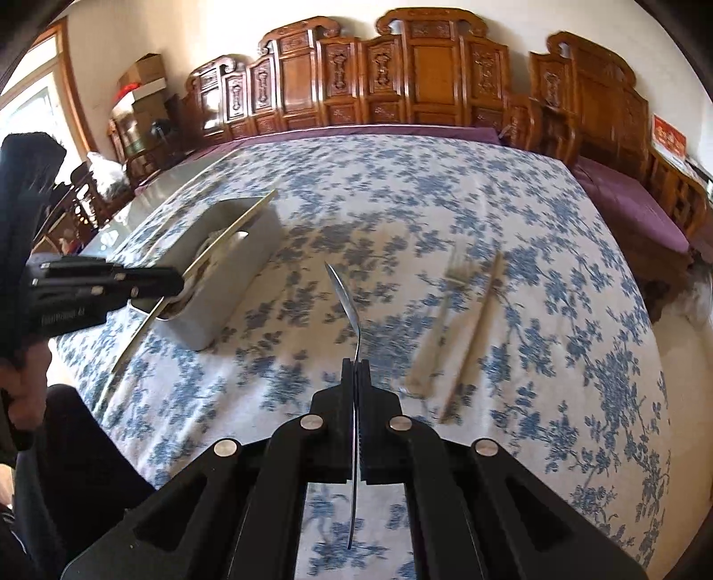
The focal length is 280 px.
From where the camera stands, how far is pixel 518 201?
36.1 cm

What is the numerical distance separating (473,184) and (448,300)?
26.8cm

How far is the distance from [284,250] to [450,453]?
0.317 m

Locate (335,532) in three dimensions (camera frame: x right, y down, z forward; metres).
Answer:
(-0.013, 0.157, 0.137)

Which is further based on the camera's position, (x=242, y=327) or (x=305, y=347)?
(x=242, y=327)

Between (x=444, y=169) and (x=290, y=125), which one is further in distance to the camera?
(x=290, y=125)

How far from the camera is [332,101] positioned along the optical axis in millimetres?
1135

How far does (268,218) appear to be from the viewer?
0.317 meters

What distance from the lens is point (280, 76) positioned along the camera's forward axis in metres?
1.110

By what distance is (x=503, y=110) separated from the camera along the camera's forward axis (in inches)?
34.48

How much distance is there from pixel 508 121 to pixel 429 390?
1.222 meters

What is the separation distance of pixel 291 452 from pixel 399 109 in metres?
1.393

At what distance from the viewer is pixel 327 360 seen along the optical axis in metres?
0.230

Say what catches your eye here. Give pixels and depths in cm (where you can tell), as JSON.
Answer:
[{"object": "metal spoon", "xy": [346, 295]}, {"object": "bin", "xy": [232, 286], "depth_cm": 27.3}]

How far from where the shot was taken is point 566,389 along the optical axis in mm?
175

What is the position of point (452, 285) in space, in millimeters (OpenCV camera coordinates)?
(99, -16, 266)

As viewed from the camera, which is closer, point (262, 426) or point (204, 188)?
point (262, 426)

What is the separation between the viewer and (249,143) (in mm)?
1244
